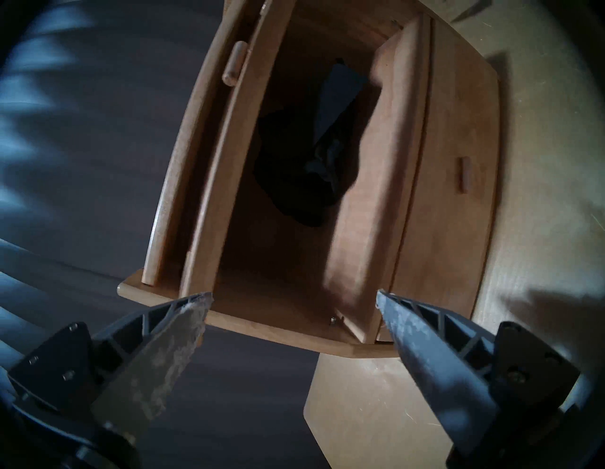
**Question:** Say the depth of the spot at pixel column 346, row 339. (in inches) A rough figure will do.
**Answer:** About 8 inches

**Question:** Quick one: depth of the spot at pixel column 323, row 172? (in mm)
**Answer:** About 282 millimeters

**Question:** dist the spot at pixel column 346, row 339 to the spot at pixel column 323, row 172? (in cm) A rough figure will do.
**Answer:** About 19 centimeters

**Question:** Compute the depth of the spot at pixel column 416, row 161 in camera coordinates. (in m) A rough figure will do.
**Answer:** About 0.22 meters

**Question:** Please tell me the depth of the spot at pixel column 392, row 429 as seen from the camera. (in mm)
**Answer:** About 321 millimeters

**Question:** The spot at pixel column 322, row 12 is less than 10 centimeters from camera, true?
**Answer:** No

